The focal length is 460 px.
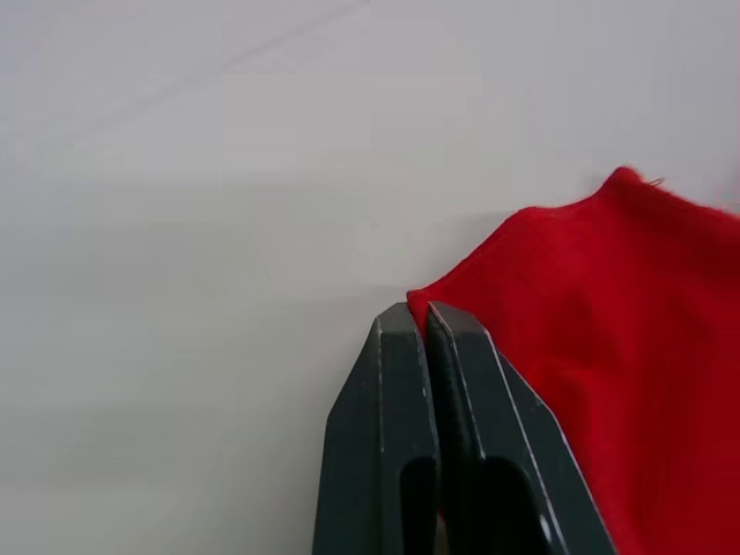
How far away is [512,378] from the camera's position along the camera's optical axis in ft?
0.216

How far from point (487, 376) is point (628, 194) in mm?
88

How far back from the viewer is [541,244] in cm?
11.1

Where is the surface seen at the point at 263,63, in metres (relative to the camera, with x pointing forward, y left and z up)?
(0.186, 0.044, 0.088)

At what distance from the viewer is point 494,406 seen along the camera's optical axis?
6.1 cm

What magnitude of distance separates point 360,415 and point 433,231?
7.2 centimetres

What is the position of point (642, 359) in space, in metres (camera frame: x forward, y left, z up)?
(0.100, -0.060, -0.018)

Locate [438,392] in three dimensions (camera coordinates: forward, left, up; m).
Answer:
(0.071, -0.011, -0.018)

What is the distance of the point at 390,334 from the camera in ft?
0.241

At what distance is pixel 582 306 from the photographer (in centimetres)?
10.3

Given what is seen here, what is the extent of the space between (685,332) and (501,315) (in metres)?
0.043

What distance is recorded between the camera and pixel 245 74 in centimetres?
18.1

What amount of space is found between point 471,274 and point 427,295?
0.038 ft

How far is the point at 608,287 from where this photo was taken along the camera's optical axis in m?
0.108

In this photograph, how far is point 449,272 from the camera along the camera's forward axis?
0.376ft

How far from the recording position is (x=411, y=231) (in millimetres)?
127

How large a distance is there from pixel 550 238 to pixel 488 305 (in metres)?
0.027
